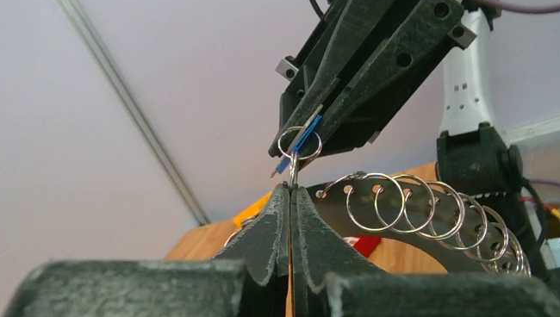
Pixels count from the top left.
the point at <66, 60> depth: 89.8 cm
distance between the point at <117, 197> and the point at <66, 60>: 34.9 cm
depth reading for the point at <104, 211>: 87.8 cm
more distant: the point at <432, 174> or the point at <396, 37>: the point at <432, 174>
